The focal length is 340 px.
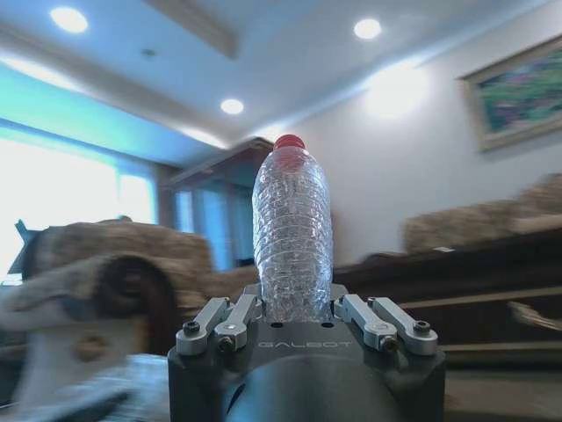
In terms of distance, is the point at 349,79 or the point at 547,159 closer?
the point at 547,159

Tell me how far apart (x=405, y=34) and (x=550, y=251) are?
2.973 meters

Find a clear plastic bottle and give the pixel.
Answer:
[291, 233]

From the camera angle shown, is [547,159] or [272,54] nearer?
[547,159]

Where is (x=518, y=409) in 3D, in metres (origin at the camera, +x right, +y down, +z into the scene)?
(0.828, 0.672, 1.166)

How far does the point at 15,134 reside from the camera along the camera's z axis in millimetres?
3308

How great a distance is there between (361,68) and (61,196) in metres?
3.308

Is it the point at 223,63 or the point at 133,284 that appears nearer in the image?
the point at 133,284

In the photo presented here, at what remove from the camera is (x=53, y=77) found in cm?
272.4

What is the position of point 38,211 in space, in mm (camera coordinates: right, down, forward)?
(-2331, -14, 3341)

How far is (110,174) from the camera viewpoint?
403.0cm

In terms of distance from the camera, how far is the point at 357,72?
133.58 inches

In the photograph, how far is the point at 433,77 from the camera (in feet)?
9.764

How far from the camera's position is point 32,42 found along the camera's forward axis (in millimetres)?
2616

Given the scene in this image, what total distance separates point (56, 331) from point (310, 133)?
293.3cm

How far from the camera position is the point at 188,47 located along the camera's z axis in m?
2.849

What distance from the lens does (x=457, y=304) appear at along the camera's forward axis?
2.290 ft

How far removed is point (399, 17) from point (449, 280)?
2815 mm
